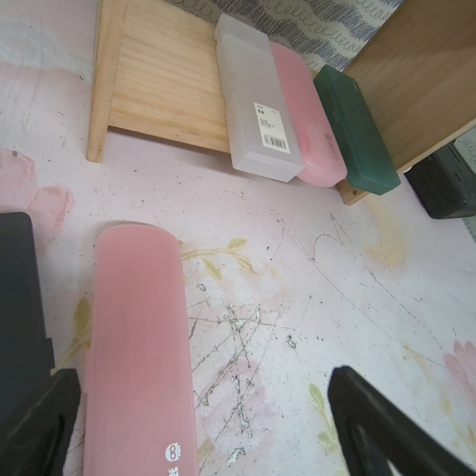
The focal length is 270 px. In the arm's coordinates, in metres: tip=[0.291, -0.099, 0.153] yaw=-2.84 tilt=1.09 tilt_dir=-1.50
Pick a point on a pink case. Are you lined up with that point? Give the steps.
Pink case: pixel (139, 387)
Spot straight below the gripper: (138, 398)
Gap right in the image ≈ 0.000 m
Gap up in the image ≈ 0.006 m
Image right, in the arm's axes = (cos(yaw), sin(yaw)) = (cos(-2.84), sin(-2.84)) = (-0.955, -0.297)
Image up, in the arm's axes = (-sin(yaw), cos(yaw)) = (0.297, -0.955)
Move = gap right × image right + gap up × image up = 0.000 × (-0.955, -0.297) + 0.006 × (0.297, -0.955) = (0.002, -0.006) m
Goal = tip + move = (0.291, -0.099) + (0.002, -0.006) = (0.293, -0.105) m
Length of the move = √(0.002² + (-0.006)²) = 0.006 m
Lined up (within 0.02 m)? 0.006 < 0.02, so yes
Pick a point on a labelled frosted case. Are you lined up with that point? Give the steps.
Labelled frosted case: pixel (261, 131)
Spot straight below the gripper: (138, 398)
Gap right in the image ≈ 0.075 m
Gap up in the image ≈ 0.207 m
Image right, in the arm's axes = (cos(yaw), sin(yaw)) = (cos(-2.84), sin(-2.84)) = (-0.955, -0.297)
Image up, in the arm's axes = (-sin(yaw), cos(yaw)) = (0.297, -0.955)
Move = gap right × image right + gap up × image up = 0.075 × (-0.955, -0.297) + 0.207 × (0.297, -0.955) = (-0.010, -0.220) m
Goal = tip + move = (0.291, -0.099) + (-0.010, -0.220) = (0.281, -0.319) m
Length of the move = √((-0.010)² + (-0.220)²) = 0.220 m
Lined up (within 0.02 m)? 0.220 ≥ 0.02, so no
